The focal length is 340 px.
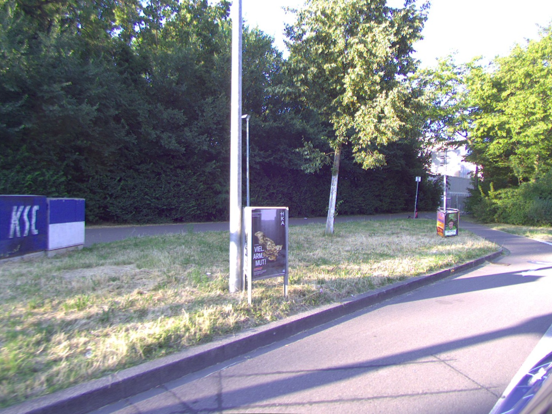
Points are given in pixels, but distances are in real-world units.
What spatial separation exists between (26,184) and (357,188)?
21.6m

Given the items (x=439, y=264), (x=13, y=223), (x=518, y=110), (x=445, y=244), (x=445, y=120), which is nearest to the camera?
(x=13, y=223)

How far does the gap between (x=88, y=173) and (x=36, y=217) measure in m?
8.18

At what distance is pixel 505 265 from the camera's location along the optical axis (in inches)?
333

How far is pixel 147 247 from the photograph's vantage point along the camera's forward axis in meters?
8.05

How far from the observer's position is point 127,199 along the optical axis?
1551 centimetres

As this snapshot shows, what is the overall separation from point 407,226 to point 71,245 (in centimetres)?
1396

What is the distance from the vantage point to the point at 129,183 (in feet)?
50.8

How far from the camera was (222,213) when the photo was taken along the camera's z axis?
62.9 feet

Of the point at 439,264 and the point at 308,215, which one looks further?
the point at 308,215

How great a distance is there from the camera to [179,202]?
670 inches

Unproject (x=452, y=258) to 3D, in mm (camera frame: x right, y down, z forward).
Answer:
(4063, 1146, 8104)

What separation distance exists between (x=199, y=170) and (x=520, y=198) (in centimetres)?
1803

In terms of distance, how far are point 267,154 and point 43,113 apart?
1241 cm

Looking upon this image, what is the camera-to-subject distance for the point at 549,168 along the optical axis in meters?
23.0

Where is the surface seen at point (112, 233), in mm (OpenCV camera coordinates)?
(-5923, 920, 12211)

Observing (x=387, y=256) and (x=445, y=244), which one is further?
(x=445, y=244)

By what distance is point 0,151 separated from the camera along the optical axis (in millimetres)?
12009

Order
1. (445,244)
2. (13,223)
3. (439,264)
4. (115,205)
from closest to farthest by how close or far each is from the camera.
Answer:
(13,223) < (439,264) < (445,244) < (115,205)

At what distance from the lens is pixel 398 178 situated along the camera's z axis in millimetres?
34352

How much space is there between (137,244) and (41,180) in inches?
278

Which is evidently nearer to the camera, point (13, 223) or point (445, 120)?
point (13, 223)

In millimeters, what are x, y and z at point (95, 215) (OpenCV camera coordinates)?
(-9043, 416, 16751)
